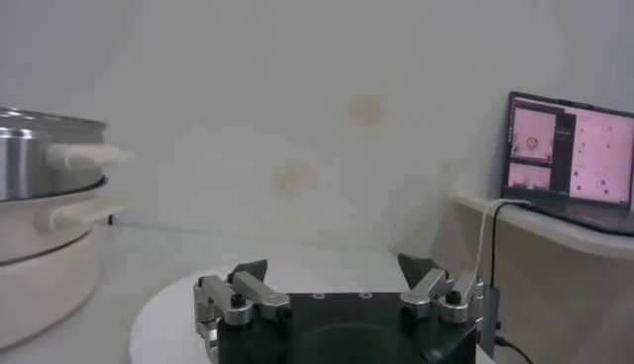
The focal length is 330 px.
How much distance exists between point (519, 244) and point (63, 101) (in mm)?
1054

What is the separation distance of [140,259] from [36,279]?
0.765ft

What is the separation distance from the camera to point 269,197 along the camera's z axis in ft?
2.386

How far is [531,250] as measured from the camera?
0.794 metres

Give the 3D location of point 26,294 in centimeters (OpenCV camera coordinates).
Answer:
(-28.3, 10.2, 31.1)

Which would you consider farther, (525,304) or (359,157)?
(525,304)

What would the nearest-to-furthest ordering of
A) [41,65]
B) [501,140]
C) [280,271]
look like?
[280,271] < [41,65] < [501,140]

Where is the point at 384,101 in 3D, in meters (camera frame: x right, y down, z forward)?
(0.147, -0.195, 0.733)

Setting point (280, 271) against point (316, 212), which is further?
point (316, 212)

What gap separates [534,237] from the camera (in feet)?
2.593

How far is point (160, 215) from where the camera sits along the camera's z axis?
697mm

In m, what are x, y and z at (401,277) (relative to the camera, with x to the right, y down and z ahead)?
(0.162, 0.177, 0.644)

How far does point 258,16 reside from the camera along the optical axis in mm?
666

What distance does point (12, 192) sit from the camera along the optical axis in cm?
28.7

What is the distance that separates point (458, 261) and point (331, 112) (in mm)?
487

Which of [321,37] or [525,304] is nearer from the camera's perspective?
[321,37]

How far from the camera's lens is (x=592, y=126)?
81.2 centimetres

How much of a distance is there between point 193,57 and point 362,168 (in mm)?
427

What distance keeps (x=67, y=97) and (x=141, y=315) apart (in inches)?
21.09

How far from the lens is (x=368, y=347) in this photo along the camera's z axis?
125 millimetres

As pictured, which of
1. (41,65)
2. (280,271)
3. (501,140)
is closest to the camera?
(280,271)

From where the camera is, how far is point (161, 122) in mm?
675

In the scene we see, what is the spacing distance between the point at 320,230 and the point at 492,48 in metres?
0.584
